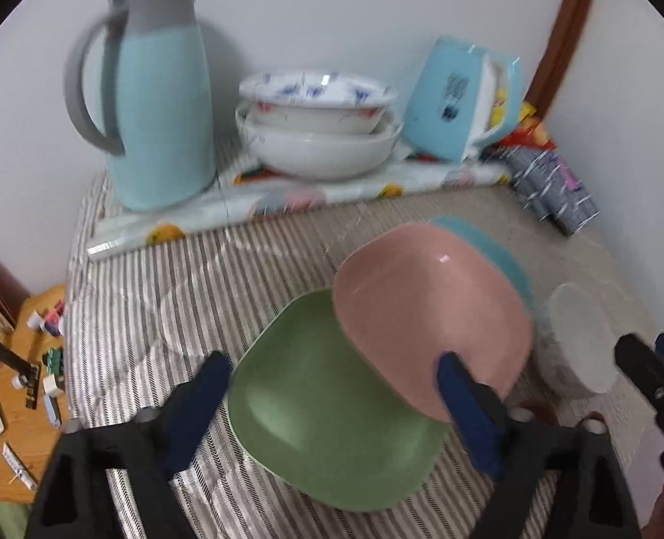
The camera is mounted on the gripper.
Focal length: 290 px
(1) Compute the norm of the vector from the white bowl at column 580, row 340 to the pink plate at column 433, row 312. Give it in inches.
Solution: 8.8 inches
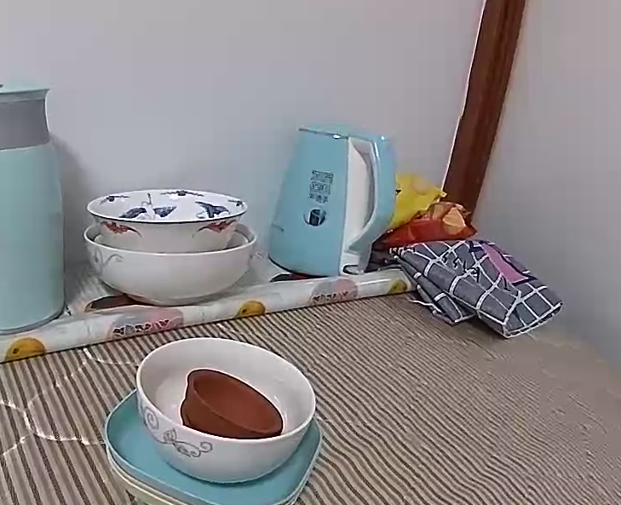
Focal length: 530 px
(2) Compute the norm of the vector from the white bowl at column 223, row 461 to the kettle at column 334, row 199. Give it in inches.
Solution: 17.5 inches
